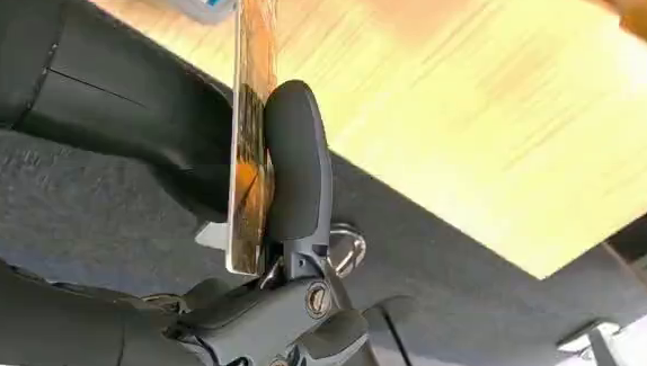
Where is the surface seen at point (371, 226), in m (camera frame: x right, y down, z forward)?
(0.158, 0.152, 1.696)

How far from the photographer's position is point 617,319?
3307 mm

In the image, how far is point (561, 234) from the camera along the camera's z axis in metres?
0.495

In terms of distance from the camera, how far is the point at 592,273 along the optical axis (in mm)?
2631

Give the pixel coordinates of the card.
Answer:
(253, 99)

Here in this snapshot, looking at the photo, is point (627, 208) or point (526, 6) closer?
point (526, 6)

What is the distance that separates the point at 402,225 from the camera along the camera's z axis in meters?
1.751

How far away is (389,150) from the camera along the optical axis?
13.00 inches

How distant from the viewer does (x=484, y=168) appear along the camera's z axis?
0.376 m

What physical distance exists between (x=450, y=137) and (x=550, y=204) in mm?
161

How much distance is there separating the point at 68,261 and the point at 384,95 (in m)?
1.315

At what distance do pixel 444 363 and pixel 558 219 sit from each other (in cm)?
266.7

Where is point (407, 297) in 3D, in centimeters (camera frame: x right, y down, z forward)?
(35.8, 50.1, 215.3)

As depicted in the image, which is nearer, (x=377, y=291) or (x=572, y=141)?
(x=572, y=141)

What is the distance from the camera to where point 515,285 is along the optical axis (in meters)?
2.426

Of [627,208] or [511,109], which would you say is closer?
[511,109]

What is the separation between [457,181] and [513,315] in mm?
2600

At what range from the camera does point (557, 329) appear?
309.4 cm
